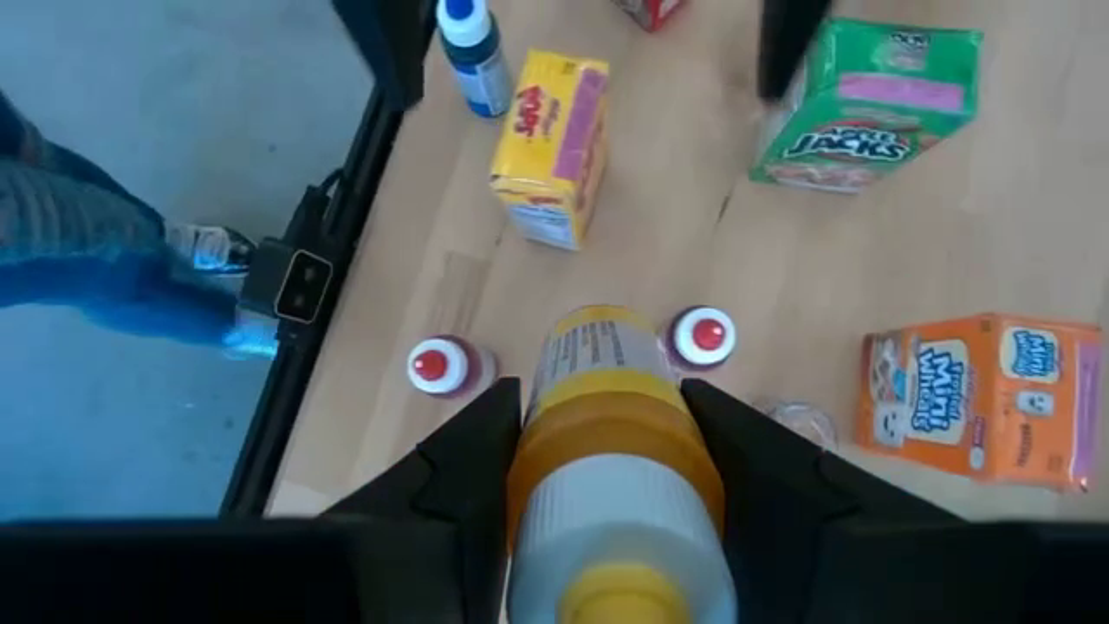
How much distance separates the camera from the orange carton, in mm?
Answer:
approx. 248 mm
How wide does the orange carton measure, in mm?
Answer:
approx. 71 mm
